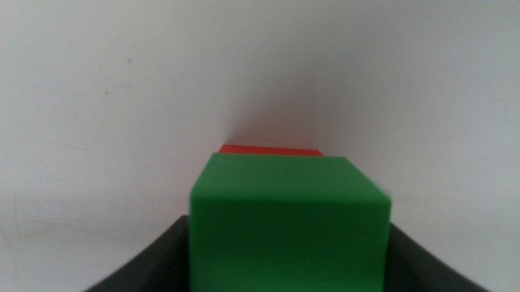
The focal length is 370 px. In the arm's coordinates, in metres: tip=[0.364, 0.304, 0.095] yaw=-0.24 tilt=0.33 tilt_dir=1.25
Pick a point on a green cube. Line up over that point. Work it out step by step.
Green cube: pixel (289, 212)
Going straight down, the gripper lands at: (277, 246)
Offset right in the image ≈ 0.002 m
Offset up in the image ≈ 0.017 m
Image right, in the arm's axes = (cos(yaw), sin(yaw)) = (cos(-0.24), sin(-0.24)) = (0.971, -0.238)
Image up, in the arm's axes = (-sin(yaw), cos(yaw)) = (0.238, 0.971)
Move = offset right · image right + offset up · image up = 0.002 · (0.971, -0.238) + 0.017 · (0.238, 0.971) = (0.006, 0.016) m
Target = tip + move = (0.364, 0.304) + (0.006, 0.016) = (0.370, 0.320) m
Distance to move = √(0.006² + 0.016²) = 0.017 m
Lined up to begin with (within 0.02 m)? 0.017 < 0.02, so yes
